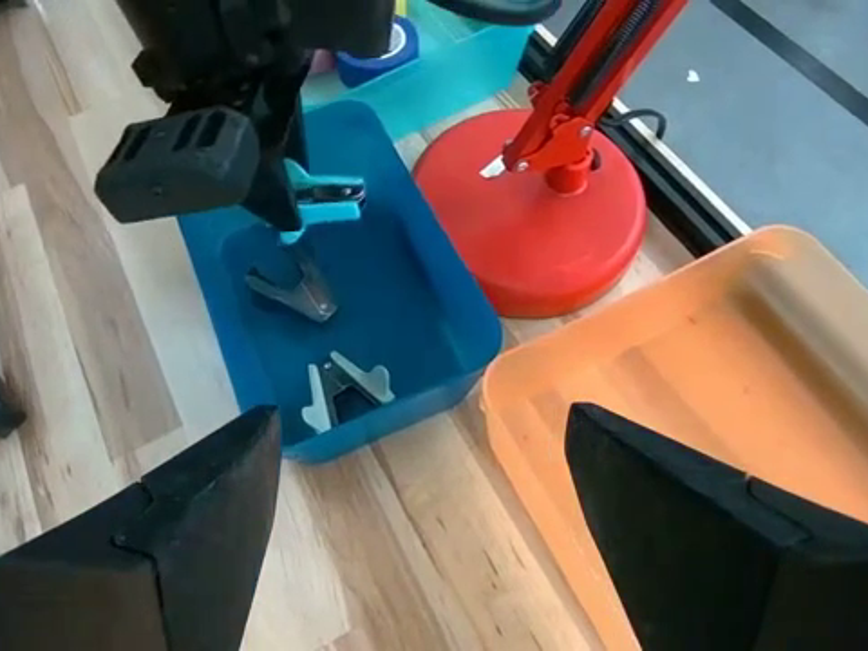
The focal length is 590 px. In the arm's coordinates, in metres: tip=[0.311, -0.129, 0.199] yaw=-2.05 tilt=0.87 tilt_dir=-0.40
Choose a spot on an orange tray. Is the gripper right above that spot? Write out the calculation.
Orange tray: pixel (729, 416)
Spot straight below the gripper: (439, 569)
Error right in the picture ≈ 0.158 m
Error up in the picture ≈ 0.073 m
Picture right, in the arm's axes = (cos(yaw), sin(yaw)) = (cos(-2.05), sin(-2.05)) = (-0.461, -0.887)
Picture up, in the arm's axes = (-sin(yaw), cos(yaw)) = (0.887, -0.461)
Move = error right × picture right + error up × picture up = 0.158 × (-0.461, -0.887) + 0.073 × (0.887, -0.461) = (-0.008, -0.174) m
Target = tip + move = (0.311, -0.129) + (-0.008, -0.174) = (0.303, -0.303) m
Distance to move = √((-0.008)² + (-0.174)²) = 0.174 m
Lined up (within 0.02 m)? 0.174 ≥ 0.02, so no
